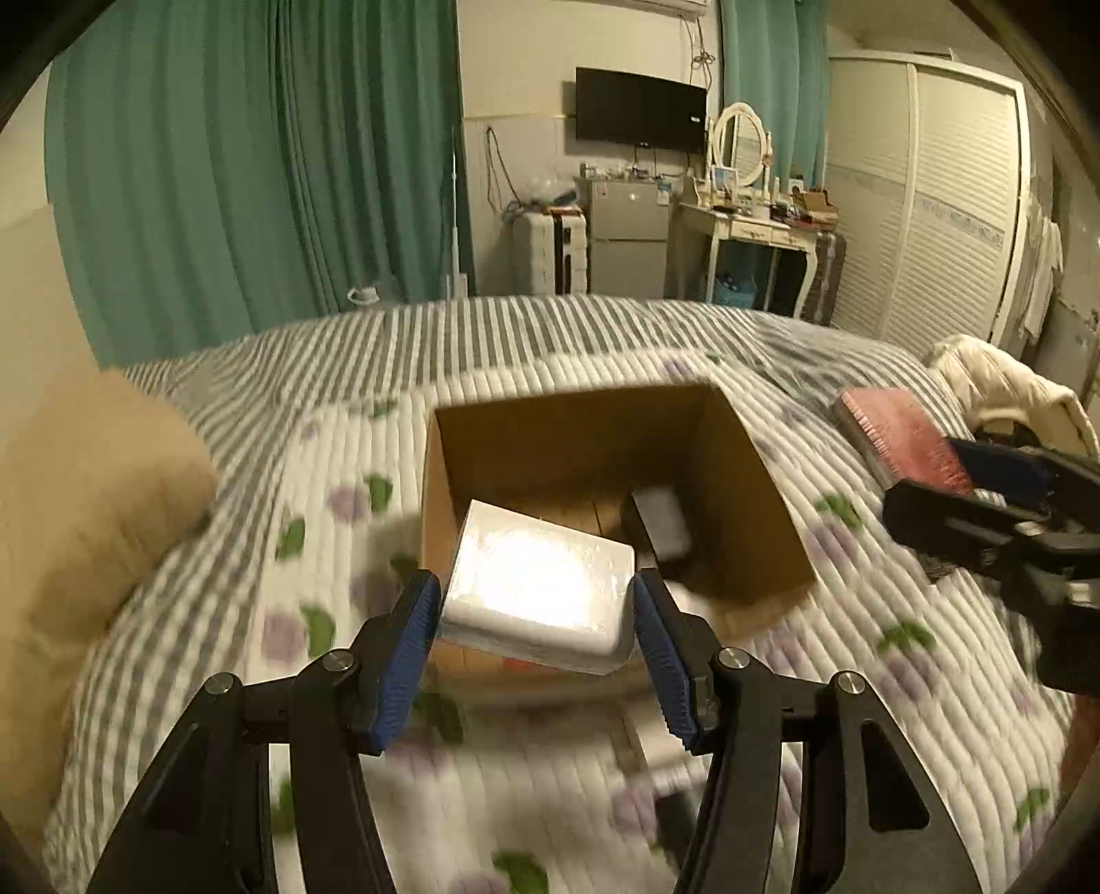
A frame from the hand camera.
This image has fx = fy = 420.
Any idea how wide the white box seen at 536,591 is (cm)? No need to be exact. Around 5 cm
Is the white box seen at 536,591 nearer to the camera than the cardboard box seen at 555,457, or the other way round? The white box
